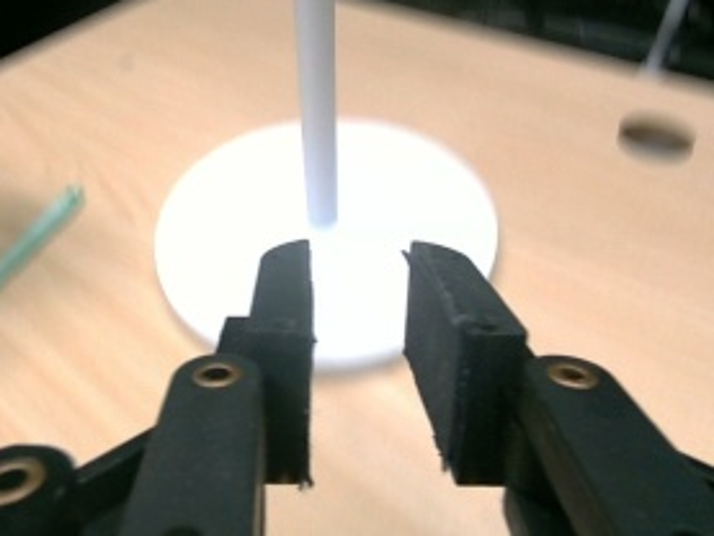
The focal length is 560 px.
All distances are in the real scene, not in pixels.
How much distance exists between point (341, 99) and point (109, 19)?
31.3cm

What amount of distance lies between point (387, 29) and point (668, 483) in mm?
547

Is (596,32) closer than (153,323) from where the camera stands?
No

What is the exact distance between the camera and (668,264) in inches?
13.25

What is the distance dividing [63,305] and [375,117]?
0.869ft

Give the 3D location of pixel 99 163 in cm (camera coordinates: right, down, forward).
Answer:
(-19.7, -8.0, 41.0)

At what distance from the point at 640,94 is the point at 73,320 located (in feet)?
1.463

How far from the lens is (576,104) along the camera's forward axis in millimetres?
447

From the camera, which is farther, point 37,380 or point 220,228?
point 220,228

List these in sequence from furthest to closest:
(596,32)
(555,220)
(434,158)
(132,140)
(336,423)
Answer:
(596,32) → (132,140) → (434,158) → (555,220) → (336,423)

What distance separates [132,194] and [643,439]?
382mm

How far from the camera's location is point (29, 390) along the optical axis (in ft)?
0.925

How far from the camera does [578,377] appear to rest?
0.241 feet

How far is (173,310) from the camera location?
316 millimetres

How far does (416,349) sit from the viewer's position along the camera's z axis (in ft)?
0.331

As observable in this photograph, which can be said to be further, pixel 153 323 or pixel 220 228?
pixel 220 228

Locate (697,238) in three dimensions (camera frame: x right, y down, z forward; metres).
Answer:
(0.202, -0.018, 0.350)

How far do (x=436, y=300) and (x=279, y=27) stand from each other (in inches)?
20.99

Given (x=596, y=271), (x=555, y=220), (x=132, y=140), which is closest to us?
(x=596, y=271)

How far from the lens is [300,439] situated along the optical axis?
0.078 m

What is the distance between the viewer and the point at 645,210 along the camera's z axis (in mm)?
367

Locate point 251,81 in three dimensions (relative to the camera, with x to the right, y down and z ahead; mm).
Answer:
(-94, -165, 484)

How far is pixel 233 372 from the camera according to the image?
0.069 meters
